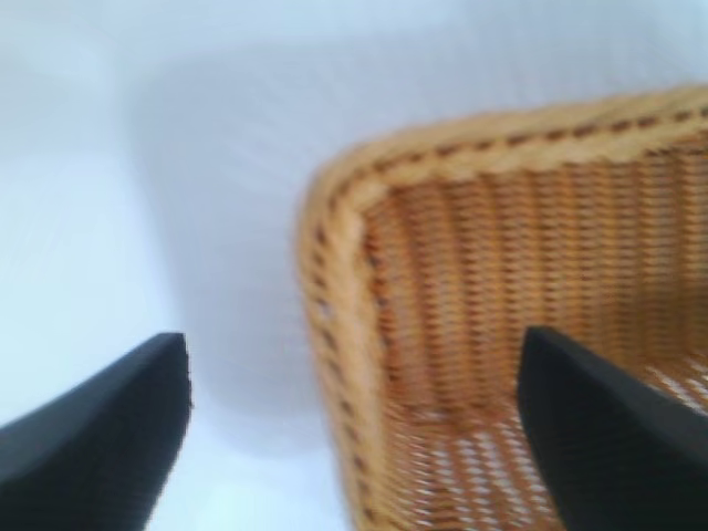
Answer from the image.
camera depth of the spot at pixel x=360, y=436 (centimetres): 22
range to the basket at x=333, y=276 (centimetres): 20
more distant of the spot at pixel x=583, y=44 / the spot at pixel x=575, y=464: spot at pixel x=583, y=44
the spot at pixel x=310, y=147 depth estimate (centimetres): 26
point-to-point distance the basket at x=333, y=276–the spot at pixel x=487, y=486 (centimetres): 15
